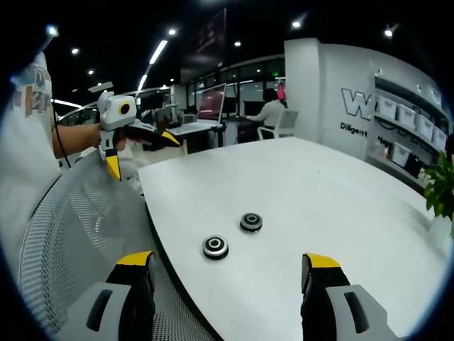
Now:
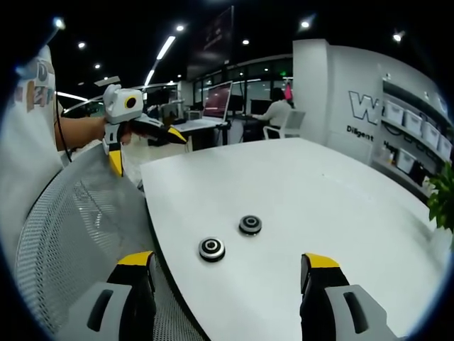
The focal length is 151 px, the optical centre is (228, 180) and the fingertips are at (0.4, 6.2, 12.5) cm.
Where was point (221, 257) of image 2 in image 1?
[225, 254]
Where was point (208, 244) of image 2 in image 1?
[211, 242]
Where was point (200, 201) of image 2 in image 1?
[200, 202]
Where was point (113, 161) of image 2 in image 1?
[111, 166]
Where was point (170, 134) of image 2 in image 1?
[164, 138]
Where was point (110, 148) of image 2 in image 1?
[107, 154]
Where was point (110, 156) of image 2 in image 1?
[107, 162]
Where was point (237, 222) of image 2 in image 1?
[239, 219]
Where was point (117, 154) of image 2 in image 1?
[114, 159]
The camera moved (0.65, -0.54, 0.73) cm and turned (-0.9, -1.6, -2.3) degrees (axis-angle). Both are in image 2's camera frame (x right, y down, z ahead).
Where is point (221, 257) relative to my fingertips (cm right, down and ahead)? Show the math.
Match in image 1: (225, 254)
Lens distortion: small
Corrected for the turn = (225, 254) rotated by (0.9, 1.6, 2.3) degrees = (226, 251)
Parallax in y = 251 - 257 = -6 px, too small to triangulate
Estimated depth ~ 22.0 cm
Right of the camera ~ -1.2 cm
Down from the camera ~ 12.4 cm
From the fingertips = (right, down, depth) - fingertips = (-1.2, 12.4, 22.0) - (0.4, 6.2, 12.5) = (-1.6, 6.2, 9.5) cm
Is that point where the fingertips would close? no
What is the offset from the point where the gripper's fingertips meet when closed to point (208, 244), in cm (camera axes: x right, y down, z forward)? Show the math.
Match in image 1: (211, 242)
Lens distortion: small
Corrected for the turn = (211, 242) rotated by (0.9, 1.6, 2.3) degrees = (213, 238)
Parallax in y = 238 - 244 = -6 px, too small to triangulate
Estimated depth ~ 22.6 cm
Right of the camera ~ -3.3 cm
Down from the camera ~ 10.4 cm
From the fingertips = (right, down, depth) - fingertips = (-3.3, 10.4, 22.6) - (0.4, 6.2, 12.5) = (-3.7, 4.2, 10.1) cm
Is that point where the fingertips would close? no
